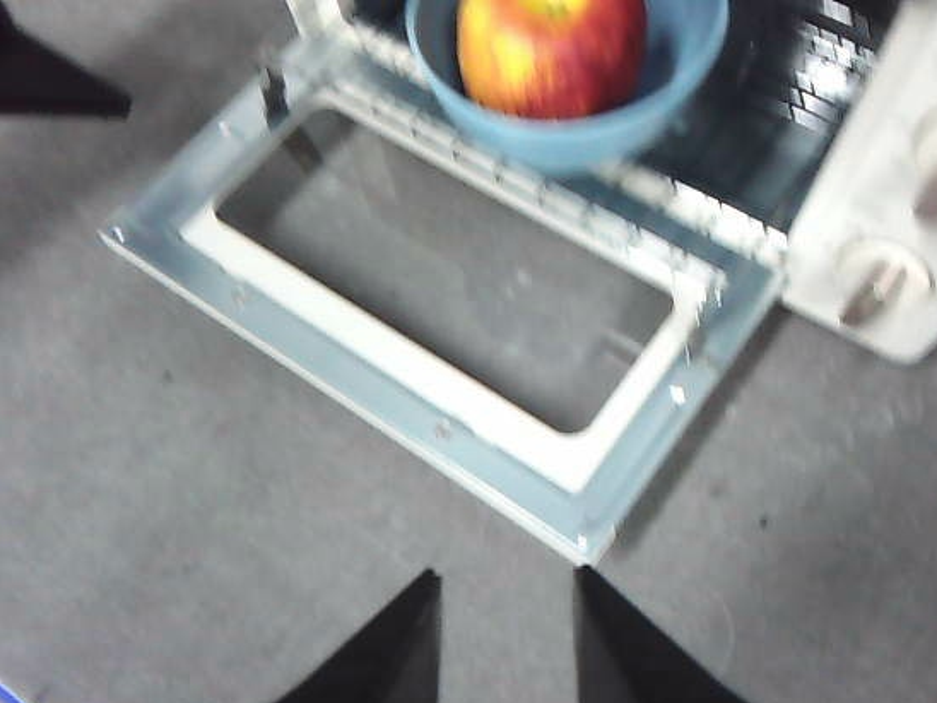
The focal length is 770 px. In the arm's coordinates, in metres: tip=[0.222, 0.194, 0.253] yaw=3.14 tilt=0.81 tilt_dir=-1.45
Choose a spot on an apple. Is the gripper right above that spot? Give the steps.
Apple: at (549, 52)
Where the gripper would land: (565, 702)
Offset right in the image ~ 0.005 m (measured parallel to the ground, though from here the point appears left of the landing spot)
Offset up in the image ~ 0.226 m
Image right, in the arm's axes = (cos(yaw), sin(yaw)) = (cos(3.14), sin(3.14)) = (-1.000, 0.002)
Image up, in the arm's axes = (-sin(yaw), cos(yaw)) = (-0.002, -1.000)
Move = offset right * image right + offset up * image up = 0.005 * (-1.000, 0.002) + 0.226 * (-0.002, -1.000) = (-0.005, -0.226) m
Target = tip + move = (0.222, 0.194) + (-0.005, -0.226) = (0.217, -0.032) m
Distance to move = sqrt((-0.005)**2 + (-0.226)**2) = 0.226 m
Lined up (within 0.02 m)? 0.226 >= 0.02, so no
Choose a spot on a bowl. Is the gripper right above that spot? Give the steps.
Bowl: at (575, 132)
Where the gripper would land: (565, 702)
Offset right in the image ~ 0.014 m
Offset up in the image ~ 0.200 m
Image right, in the arm's axes = (cos(yaw), sin(yaw)) = (cos(3.14), sin(3.14)) = (-1.000, 0.002)
Image up, in the arm's axes = (-sin(yaw), cos(yaw)) = (-0.002, -1.000)
Move = offset right * image right + offset up * image up = 0.014 * (-1.000, 0.002) + 0.200 * (-0.002, -1.000) = (-0.014, -0.200) m
Target = tip + move = (0.222, 0.194) + (-0.014, -0.200) = (0.208, -0.006) m
Distance to move = sqrt((-0.014)**2 + (-0.200)**2) = 0.200 m
Lined up (within 0.02 m)? 0.200 >= 0.02, so no
